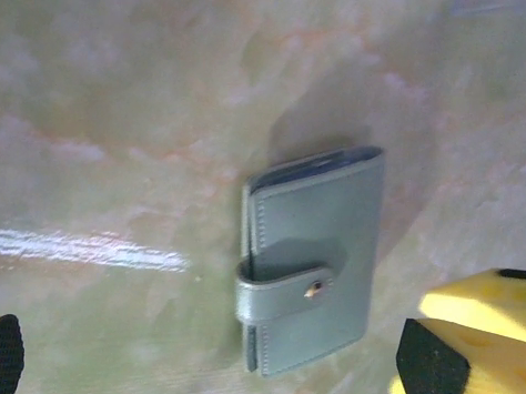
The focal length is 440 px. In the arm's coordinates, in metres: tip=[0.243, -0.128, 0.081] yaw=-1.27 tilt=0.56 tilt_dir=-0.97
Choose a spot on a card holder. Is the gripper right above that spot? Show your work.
Card holder: at (312, 259)
Going straight down, the gripper lands at: (104, 197)
Error right in the image: about 0.087 m
Error up in the image: about -0.043 m
Image right, in the arm's axes = (cos(yaw), sin(yaw)) = (cos(-1.27), sin(-1.27)) = (0.296, -0.955)
Image up, in the arm's axes = (-sin(yaw), cos(yaw)) = (0.955, 0.296)
Move = error right * image right + error up * image up = 0.087 * (0.296, -0.955) + (-0.043) * (0.955, 0.296) = (-0.015, -0.096) m
Target = tip + move = (0.243, -0.128) + (-0.015, -0.096) = (0.228, -0.224) m
Length of the move = sqrt((-0.015)^2 + (-0.096)^2) = 0.097 m
Lined up (within 0.02 m)? 0.097 >= 0.02, so no
